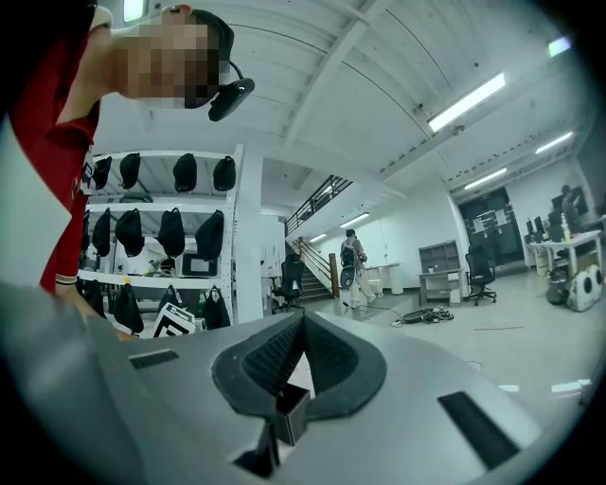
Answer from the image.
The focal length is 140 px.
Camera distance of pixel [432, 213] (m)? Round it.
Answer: 2.69 m, roughly.
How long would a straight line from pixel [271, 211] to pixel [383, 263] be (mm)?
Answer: 4348 mm or so.
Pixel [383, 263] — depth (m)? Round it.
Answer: The camera is 3.86 m from pixel [383, 263].
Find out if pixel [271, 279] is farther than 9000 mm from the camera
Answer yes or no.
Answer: No.
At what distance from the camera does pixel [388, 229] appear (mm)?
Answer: Roughly 3764 mm from the viewpoint.
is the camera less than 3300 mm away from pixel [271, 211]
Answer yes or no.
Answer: No.
